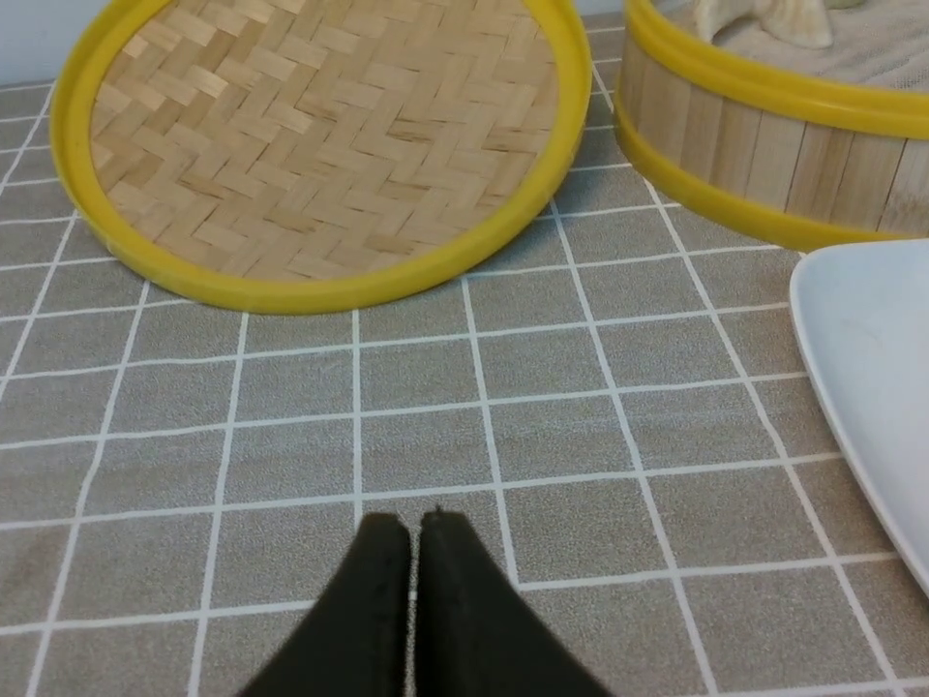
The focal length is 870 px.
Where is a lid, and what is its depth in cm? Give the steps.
Pixel: (323, 145)
Edge pixels: (54, 157), (574, 157)
Size in pixels = 574 - 54 = 520 px
Physical size ≈ 24.7 cm
Depth = focal length · physical size / size in pixels = 870 · 24.7 / 520 = 41.3 cm
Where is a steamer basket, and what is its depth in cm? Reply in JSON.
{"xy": [788, 145], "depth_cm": 35.2}
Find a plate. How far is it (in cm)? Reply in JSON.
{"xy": [894, 368], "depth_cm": 31.3}
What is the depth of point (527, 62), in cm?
43.9
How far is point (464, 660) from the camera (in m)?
0.08
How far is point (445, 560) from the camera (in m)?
0.10
